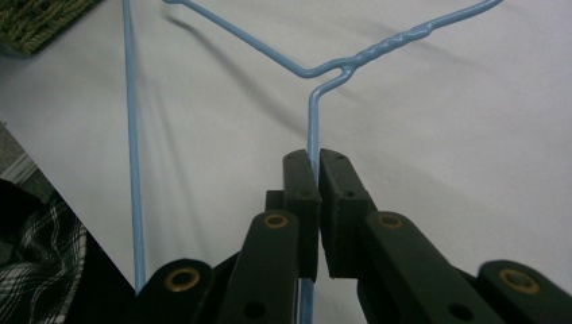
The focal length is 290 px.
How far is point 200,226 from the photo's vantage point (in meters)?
0.160

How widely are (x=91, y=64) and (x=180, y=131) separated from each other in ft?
0.324

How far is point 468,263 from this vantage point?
0.132m

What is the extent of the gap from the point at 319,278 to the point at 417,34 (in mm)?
153

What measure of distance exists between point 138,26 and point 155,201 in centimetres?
13.9

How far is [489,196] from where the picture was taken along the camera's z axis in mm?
140

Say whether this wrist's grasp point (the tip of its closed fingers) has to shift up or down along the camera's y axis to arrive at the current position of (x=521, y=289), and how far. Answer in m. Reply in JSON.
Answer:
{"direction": "down", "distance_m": 0.016}

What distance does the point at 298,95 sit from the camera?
17.7 centimetres

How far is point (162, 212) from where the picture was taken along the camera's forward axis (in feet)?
0.545

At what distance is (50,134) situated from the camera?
0.650 ft

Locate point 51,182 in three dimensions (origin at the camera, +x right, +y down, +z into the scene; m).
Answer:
(-0.149, 0.014, 0.186)

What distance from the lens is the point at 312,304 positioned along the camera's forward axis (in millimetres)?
134

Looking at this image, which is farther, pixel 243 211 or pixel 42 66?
pixel 42 66

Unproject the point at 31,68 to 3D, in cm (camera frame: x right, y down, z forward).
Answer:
(-19.3, -7.1, 22.2)

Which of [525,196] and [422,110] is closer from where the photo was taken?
[525,196]

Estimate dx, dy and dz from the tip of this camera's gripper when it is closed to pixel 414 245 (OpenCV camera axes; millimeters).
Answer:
(18, 11, -52)

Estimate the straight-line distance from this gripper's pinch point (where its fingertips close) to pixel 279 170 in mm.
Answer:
52

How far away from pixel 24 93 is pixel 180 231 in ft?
0.554

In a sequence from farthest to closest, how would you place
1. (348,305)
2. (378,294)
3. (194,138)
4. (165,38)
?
(165,38) > (194,138) > (348,305) > (378,294)

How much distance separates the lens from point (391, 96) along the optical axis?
6.57 inches

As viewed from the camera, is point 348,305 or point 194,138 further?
point 194,138

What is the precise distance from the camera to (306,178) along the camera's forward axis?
8.3 cm

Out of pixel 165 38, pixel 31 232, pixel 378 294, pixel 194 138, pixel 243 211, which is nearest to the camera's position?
pixel 378 294

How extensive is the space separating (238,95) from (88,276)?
161 millimetres

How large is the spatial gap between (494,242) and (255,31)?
0.602 ft

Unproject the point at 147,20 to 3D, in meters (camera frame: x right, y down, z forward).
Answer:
(-0.104, -0.106, 0.220)

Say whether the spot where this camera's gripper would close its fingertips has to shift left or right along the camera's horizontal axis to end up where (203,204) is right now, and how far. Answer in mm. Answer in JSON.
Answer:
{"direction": "left", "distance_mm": 55}
